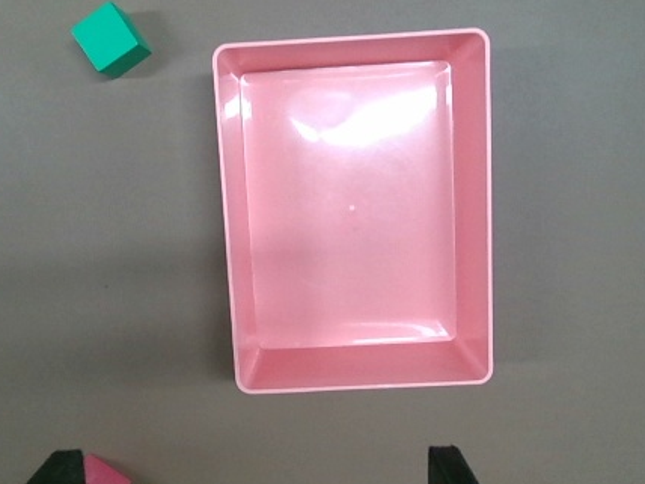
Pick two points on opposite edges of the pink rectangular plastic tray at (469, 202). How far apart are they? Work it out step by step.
Real size ≈ 32.5 cm
Edge pixels: (350, 38), (366, 388)
Apparent size = √((366 − 350)² + (388 − 38)²) = 350 px
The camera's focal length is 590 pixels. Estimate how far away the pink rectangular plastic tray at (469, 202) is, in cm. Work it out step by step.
Depth = focal length × real size ÷ apparent size = 590 × 32.5 ÷ 350 = 54.8 cm
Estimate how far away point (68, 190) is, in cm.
63.2
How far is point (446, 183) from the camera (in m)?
0.615
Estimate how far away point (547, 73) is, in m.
0.595
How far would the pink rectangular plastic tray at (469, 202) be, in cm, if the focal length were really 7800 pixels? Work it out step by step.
Depth = focal length × real size ÷ apparent size = 7800 × 32.5 ÷ 350 = 724.3 cm
